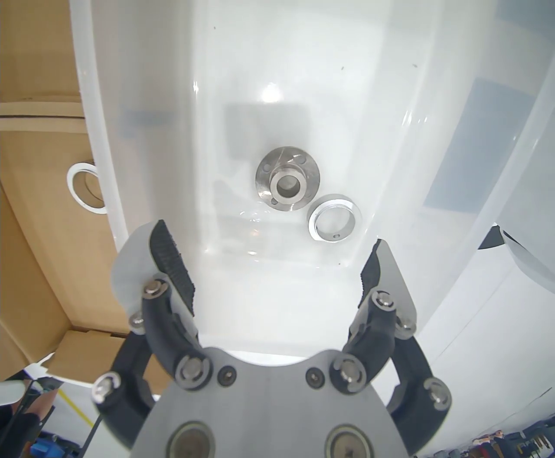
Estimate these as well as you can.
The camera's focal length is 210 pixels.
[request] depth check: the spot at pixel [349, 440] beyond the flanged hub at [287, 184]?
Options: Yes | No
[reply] No
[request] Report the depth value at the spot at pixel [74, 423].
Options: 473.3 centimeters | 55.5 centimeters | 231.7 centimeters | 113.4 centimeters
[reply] 231.7 centimeters
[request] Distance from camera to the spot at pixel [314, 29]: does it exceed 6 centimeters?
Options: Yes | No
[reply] Yes
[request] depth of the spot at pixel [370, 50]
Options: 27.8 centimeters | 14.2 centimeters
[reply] 14.2 centimeters
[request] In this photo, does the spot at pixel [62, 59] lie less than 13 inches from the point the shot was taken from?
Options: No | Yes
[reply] Yes
